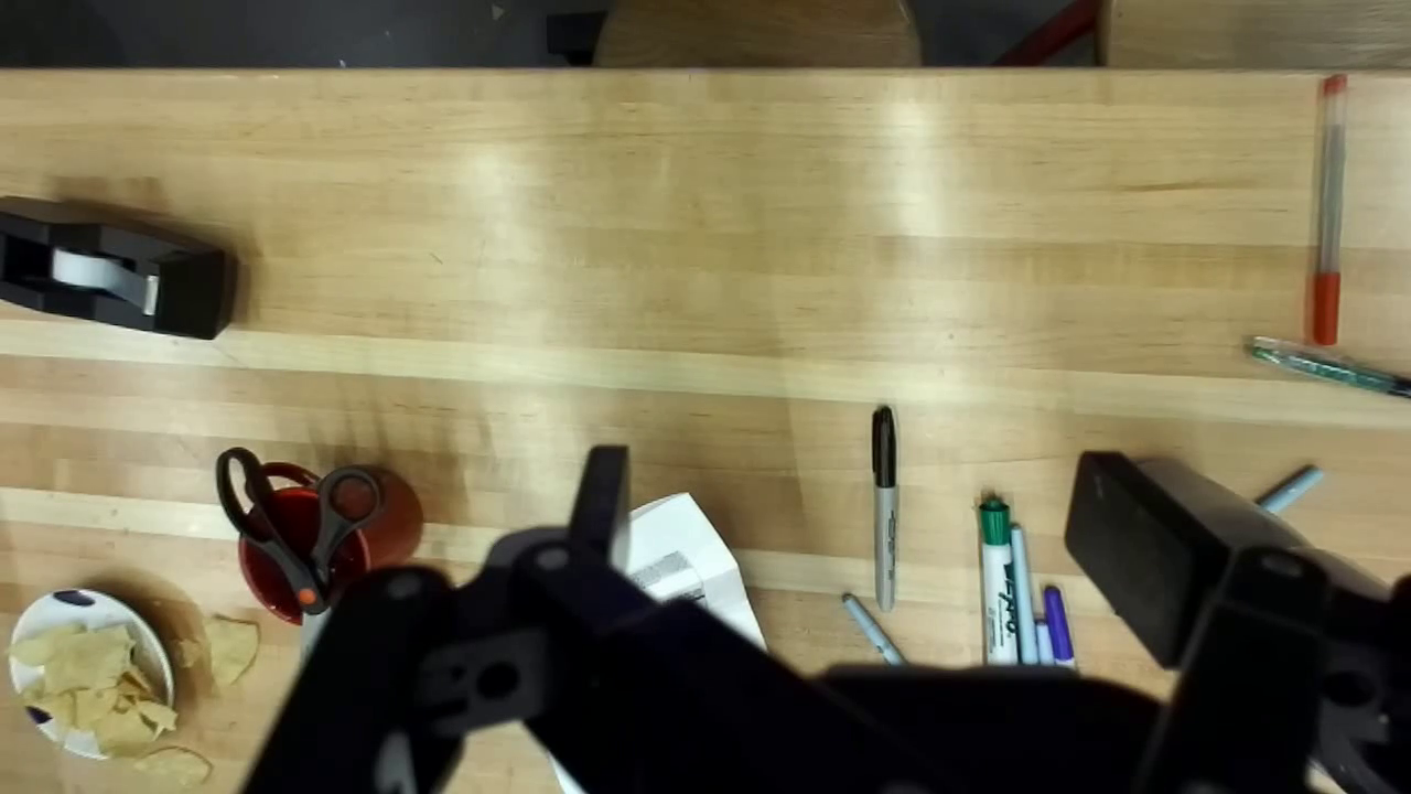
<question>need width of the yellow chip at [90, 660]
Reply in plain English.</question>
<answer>40mm or so.</answer>
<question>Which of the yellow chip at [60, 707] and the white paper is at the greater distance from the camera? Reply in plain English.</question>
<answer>The yellow chip is the more distant one.</answer>
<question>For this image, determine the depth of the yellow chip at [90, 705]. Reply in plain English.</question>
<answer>Maybe 593mm.</answer>
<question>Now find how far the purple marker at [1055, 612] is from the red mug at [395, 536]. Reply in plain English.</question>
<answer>I'd say 433mm.</answer>
